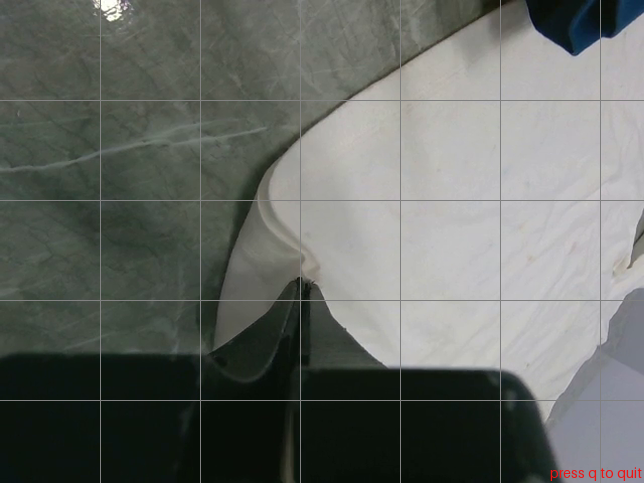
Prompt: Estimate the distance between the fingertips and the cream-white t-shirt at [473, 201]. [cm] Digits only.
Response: 15.6

